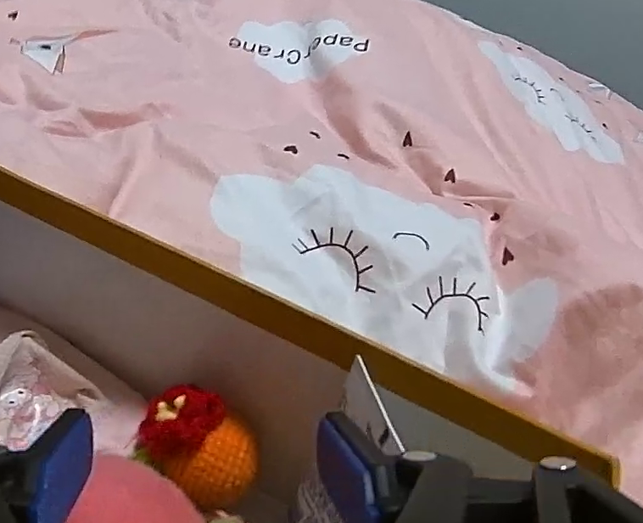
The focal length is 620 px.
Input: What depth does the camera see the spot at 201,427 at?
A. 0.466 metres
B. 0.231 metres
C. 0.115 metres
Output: B.
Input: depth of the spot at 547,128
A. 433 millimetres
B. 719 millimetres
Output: B.
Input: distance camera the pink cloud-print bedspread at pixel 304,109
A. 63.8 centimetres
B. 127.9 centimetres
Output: A.
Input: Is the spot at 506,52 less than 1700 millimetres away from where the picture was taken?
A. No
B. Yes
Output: B.
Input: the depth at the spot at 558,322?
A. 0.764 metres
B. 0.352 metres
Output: B.
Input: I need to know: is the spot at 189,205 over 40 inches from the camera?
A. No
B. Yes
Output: A.
